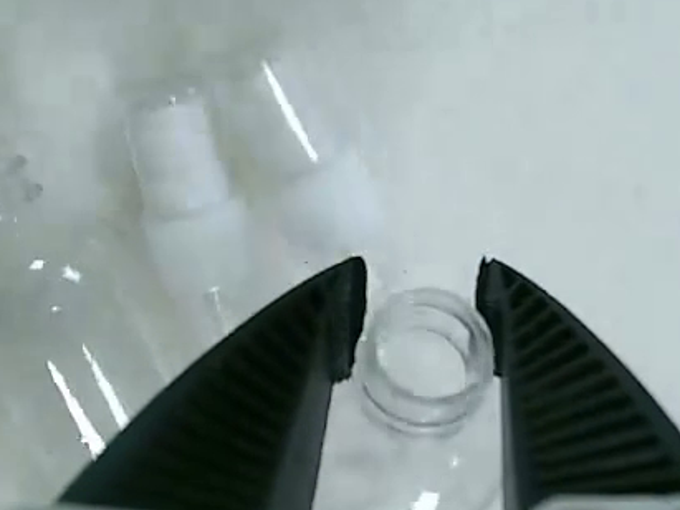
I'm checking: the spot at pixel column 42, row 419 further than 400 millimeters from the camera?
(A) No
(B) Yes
(A) No
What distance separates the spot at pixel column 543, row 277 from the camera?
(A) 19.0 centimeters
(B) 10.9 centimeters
(A) 19.0 centimeters
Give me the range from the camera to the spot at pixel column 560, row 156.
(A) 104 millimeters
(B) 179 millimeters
(B) 179 millimeters
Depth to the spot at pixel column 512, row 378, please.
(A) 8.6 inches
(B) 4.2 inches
(B) 4.2 inches
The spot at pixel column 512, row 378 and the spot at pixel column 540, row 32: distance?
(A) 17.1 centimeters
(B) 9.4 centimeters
(B) 9.4 centimeters
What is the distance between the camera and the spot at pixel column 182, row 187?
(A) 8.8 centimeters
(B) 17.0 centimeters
(B) 17.0 centimeters
